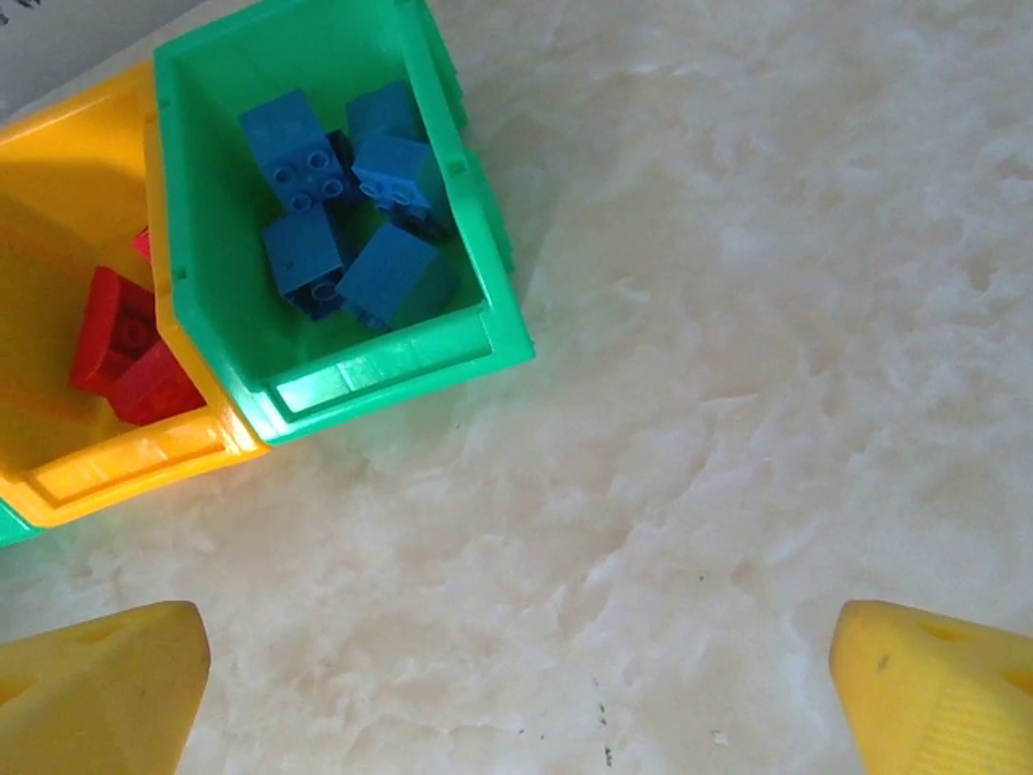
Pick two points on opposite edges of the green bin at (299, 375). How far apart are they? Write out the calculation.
Real size ≈ 12.2 cm
Edges: (172, 254), (474, 157)
Size in pixels = √((474 - 172)² + (254 - 157)²) = 317 px
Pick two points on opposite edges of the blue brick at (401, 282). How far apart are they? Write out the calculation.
Real size ≈ 4.4 cm
Edges: (368, 327), (429, 244)
Size in pixels = √((429 - 368)² + (327 - 244)²) = 103 px
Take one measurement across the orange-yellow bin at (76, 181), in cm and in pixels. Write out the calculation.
Real size ≈ 18.2 cm
Edges: (26, 120), (139, 492)
Size in pixels = √((139 - 26)² + (492 - 120)²) = 389 px
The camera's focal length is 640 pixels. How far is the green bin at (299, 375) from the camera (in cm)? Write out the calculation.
Depth = focal length · real size / size in pixels = 640 · 12.2 / 317 = 24.6 cm
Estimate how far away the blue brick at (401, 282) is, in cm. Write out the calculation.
Depth = focal length · real size / size in pixels = 640 · 4.4 / 103 = 27.3 cm
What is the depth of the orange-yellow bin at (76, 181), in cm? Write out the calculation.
Depth = focal length · real size / size in pixels = 640 · 18.2 / 389 = 29.9 cm
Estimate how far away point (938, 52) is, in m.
0.276
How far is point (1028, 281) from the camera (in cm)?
24.2
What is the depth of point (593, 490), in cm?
26.1
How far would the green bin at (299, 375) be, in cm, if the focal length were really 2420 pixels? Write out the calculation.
Depth = focal length · real size / size in pixels = 2420 · 12.2 / 317 = 93.1 cm
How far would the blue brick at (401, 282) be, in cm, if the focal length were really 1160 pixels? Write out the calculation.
Depth = focal length · real size / size in pixels = 1160 · 4.4 / 103 = 49.6 cm
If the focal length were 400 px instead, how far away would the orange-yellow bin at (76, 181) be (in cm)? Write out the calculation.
Depth = focal length · real size / size in pixels = 400 · 18.2 / 389 = 18.7 cm
